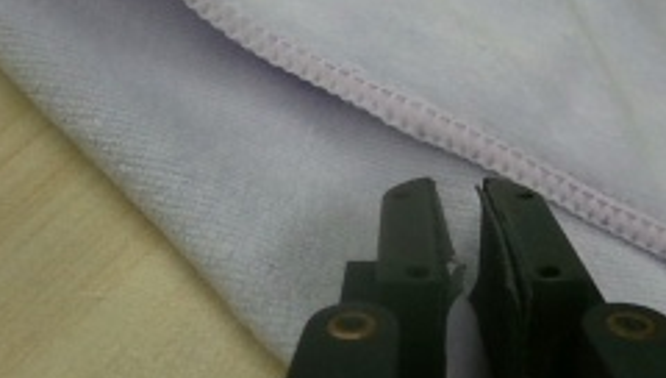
Input: From the camera's point of view, is the spot at [573, 365] more than 4 cm away?
Output: Yep.
Input: What's nearer the camera in this picture, the spot at [140, 312] or the spot at [362, 368]?
Output: The spot at [362, 368].
Input: What distance is there between the spot at [267, 120] and the spot at [659, 173]?
Output: 8.7 cm.
Input: Depth to the spot at [18, 159], please.
Output: 12.6 cm.
Input: how far away is the spot at [659, 173] from the camera in this shot
Output: 12.9 cm.
Input: camera to the spot at [656, 184] distance pls
Output: 12.6 cm.
Input: Depth reading at the spot at [267, 120]?
Output: 11.9 cm.
